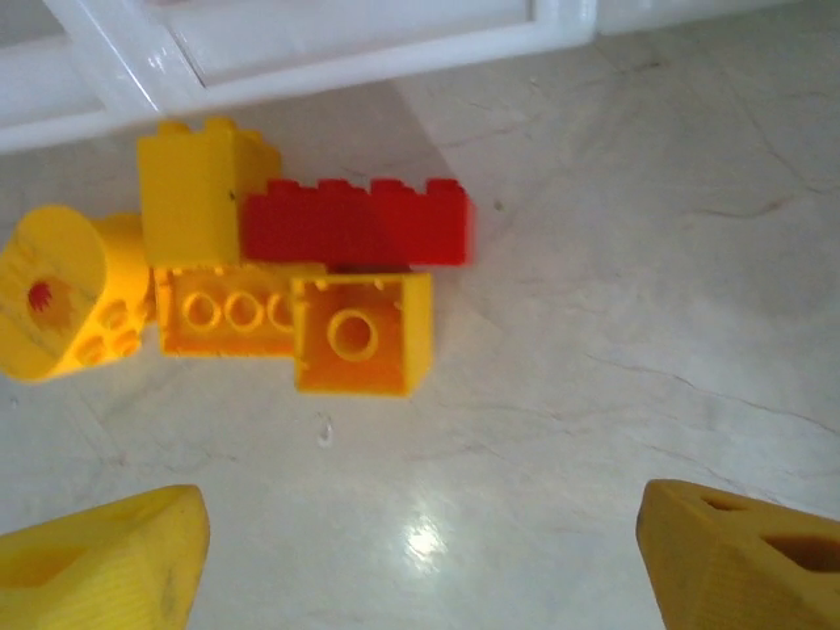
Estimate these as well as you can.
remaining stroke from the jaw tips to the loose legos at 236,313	8.9 cm.
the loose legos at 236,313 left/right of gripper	Left.
